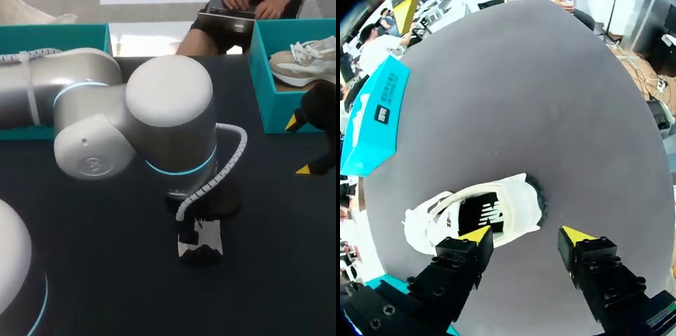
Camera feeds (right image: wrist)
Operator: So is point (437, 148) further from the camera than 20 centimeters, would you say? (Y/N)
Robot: Y
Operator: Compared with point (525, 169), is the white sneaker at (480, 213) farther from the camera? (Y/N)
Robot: N
